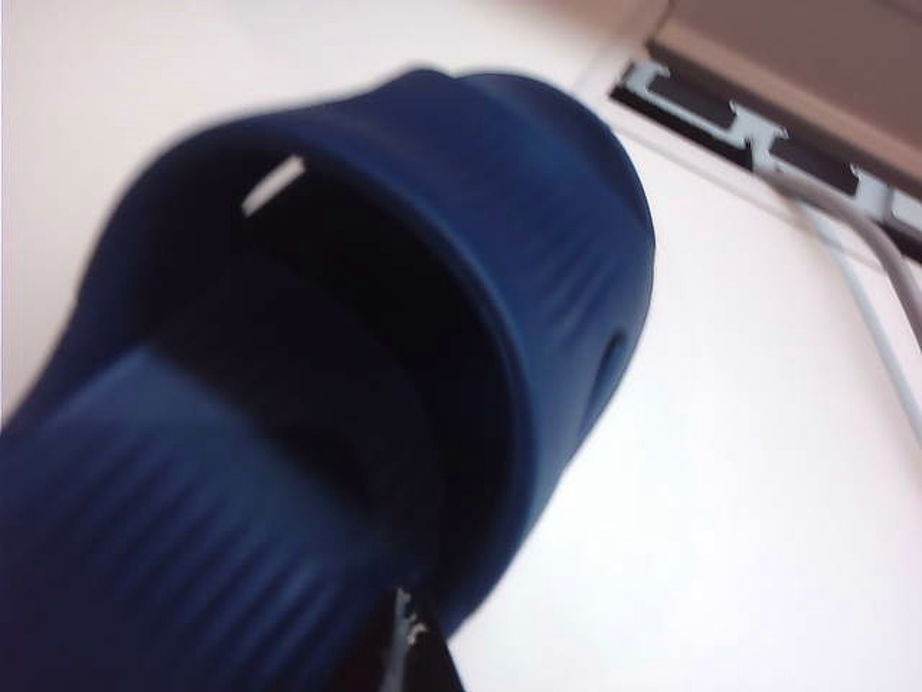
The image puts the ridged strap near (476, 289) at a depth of 113 millimetres.
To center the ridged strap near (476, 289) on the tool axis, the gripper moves 9 millimetres to the right and 31 millimetres up.
